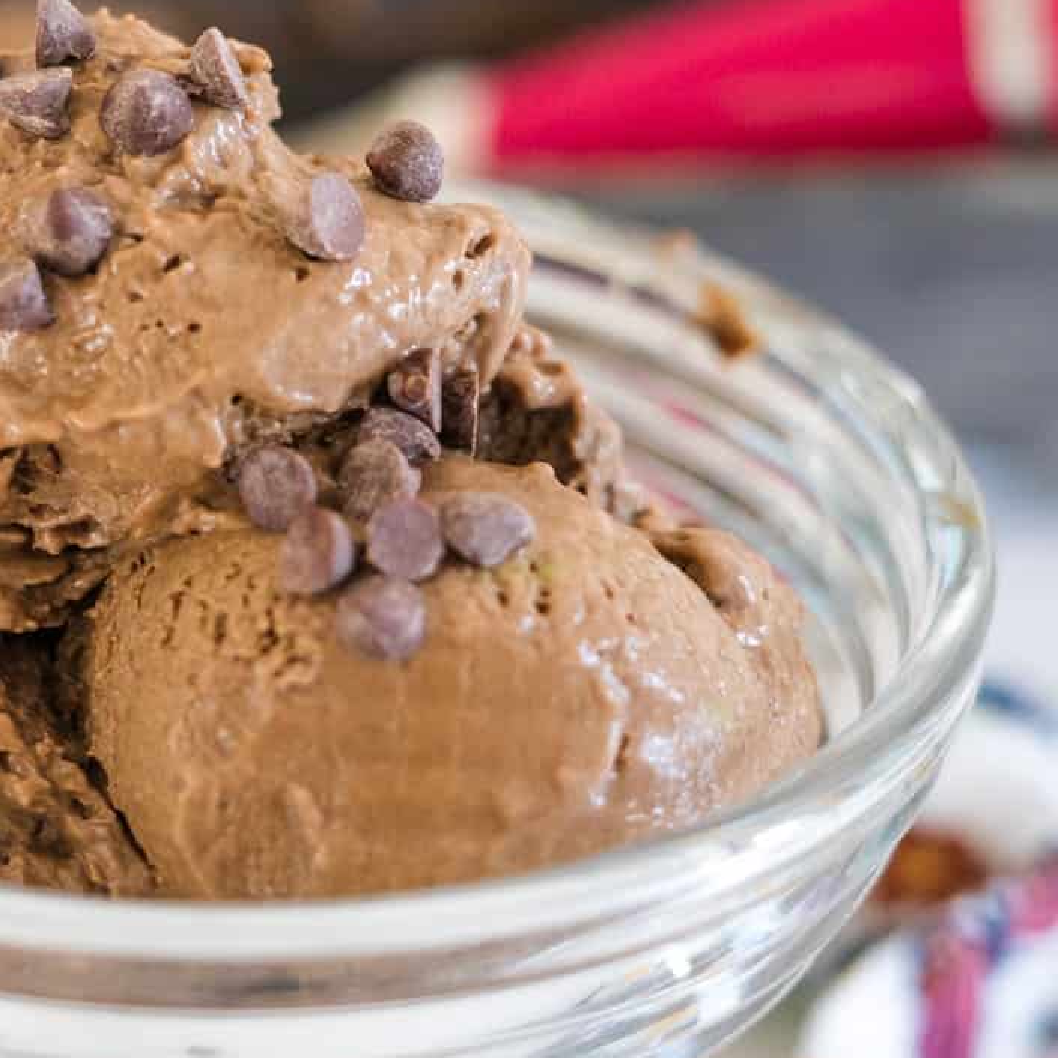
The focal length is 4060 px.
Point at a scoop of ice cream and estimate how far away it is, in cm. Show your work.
Position in the image: (444, 720)
Opposite edges: (88, 730), (801, 655)
Apparent size = sqrt((801 - 88)**2 + (730 - 655)**2) = 717 px
Physical size ~ 5.2 cm
Distance from the camera = focal length * physical size / apparent size = 4060 * 5.2 / 717 = 29.4 cm
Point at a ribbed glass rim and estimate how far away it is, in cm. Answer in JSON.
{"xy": [152, 918], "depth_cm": 26.4}
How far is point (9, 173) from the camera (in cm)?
30.6
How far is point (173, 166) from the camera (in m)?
0.300
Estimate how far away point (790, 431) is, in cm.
34.1
